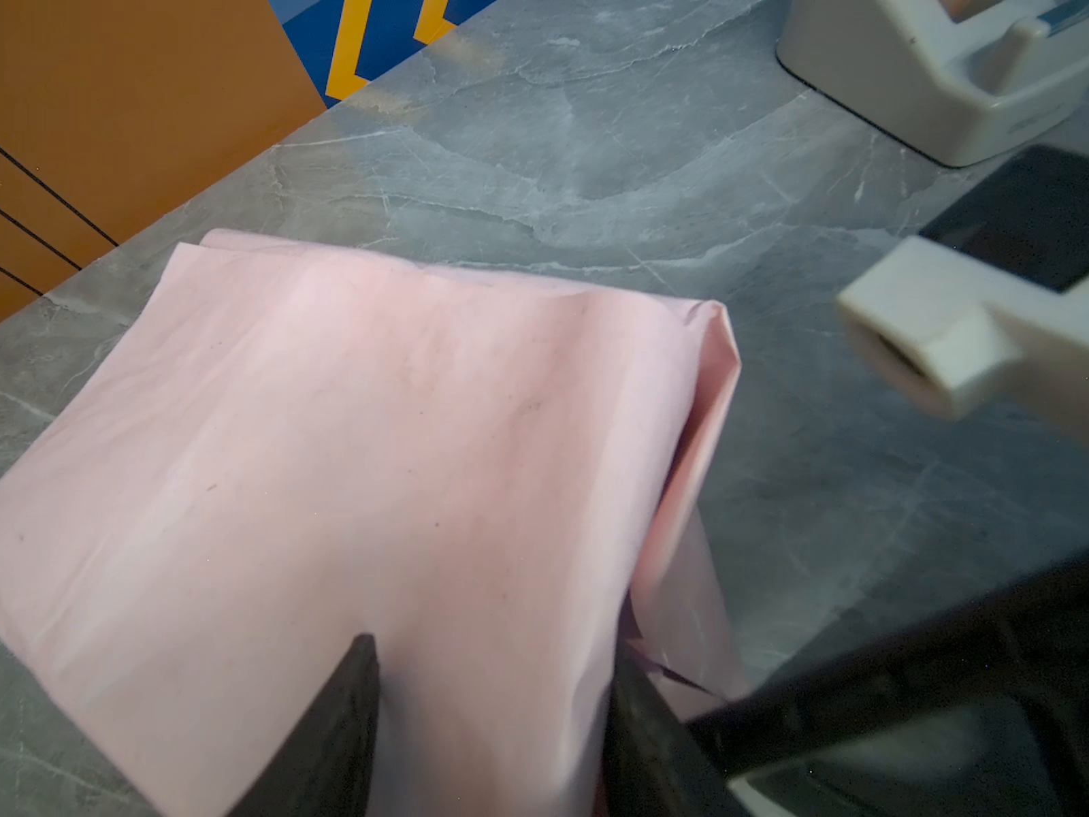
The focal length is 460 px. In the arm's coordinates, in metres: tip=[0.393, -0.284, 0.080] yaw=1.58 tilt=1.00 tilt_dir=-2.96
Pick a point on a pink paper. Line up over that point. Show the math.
Pink paper: pixel (376, 444)
Going straight down, the gripper lands at: (485, 666)
Error right in the picture ≈ -0.026 m
Error up in the picture ≈ 0.046 m
Picture right, in the arm's axes = (cos(yaw), sin(yaw)) = (cos(1.58), sin(1.58)) = (-0.009, 1.000)
Picture up, in the arm's axes = (-sin(yaw), cos(yaw)) = (-1.000, -0.009)
Move = error right · picture right + error up · picture up = -0.026 · (-0.009, 1.000) + 0.046 · (-1.000, -0.009) = (-0.046, -0.026) m
Goal = tip + move = (0.393, -0.284) + (-0.046, -0.026) = (0.347, -0.310) m
Length of the move = √((-0.046)² + (-0.026)²) = 0.053 m
Lined up before moving (within 0.02 m)? 0.053 ≥ 0.02, so no
